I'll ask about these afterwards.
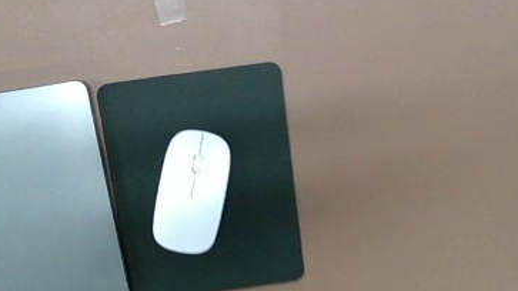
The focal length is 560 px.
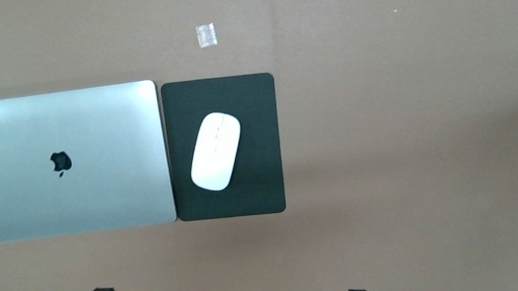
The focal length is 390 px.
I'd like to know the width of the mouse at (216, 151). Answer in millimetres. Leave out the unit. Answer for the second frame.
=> 58
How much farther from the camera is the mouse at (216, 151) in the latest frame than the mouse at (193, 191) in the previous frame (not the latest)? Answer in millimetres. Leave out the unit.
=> 73
